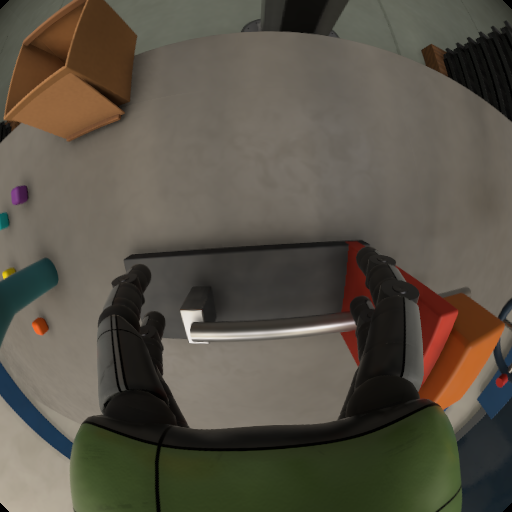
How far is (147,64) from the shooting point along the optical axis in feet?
0.558

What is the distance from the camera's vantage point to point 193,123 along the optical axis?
0.665 feet

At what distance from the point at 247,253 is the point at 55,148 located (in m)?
0.341

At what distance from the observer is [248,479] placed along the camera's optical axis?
0.057ft

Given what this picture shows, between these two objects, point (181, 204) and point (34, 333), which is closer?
point (181, 204)

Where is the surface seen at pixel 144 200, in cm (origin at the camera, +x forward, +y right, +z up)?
(22.9, -13.5, 6.7)

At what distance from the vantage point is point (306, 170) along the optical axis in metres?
0.222

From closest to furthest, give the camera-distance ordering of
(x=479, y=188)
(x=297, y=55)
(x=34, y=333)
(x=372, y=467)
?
(x=372, y=467), (x=297, y=55), (x=479, y=188), (x=34, y=333)

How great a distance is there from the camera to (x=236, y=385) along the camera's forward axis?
329 mm

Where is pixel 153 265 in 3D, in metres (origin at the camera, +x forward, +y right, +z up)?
(0.232, -0.120, -0.011)

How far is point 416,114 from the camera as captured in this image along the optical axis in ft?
0.626

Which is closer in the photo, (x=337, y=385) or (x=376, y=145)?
(x=376, y=145)

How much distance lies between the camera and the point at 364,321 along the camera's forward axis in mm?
112

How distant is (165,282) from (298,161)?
0.681ft

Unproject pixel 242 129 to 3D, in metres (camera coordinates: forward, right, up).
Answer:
(0.207, -0.015, 0.139)

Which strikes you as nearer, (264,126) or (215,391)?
(264,126)

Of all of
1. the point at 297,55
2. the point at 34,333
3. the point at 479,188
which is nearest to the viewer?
the point at 297,55

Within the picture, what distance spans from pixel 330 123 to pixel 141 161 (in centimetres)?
22.6

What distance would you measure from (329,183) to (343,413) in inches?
8.81

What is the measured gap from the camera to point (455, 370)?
0.266ft

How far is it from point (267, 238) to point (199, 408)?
379mm

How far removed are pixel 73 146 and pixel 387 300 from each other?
377 mm

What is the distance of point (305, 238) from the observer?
0.811 feet
